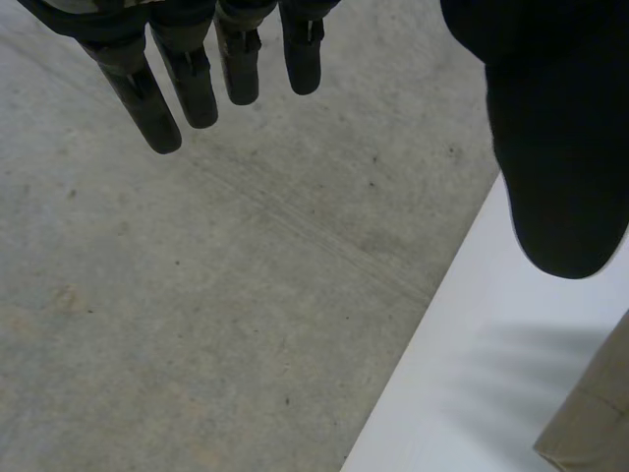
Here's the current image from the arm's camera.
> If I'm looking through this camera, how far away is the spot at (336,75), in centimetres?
The depth at the spot at (336,75) is 54.9 centimetres.
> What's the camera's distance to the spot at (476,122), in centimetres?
The spot at (476,122) lies at roughly 55.6 centimetres from the camera.
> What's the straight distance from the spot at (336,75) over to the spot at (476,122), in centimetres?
The distance of the spot at (336,75) from the spot at (476,122) is about 21.3 centimetres.
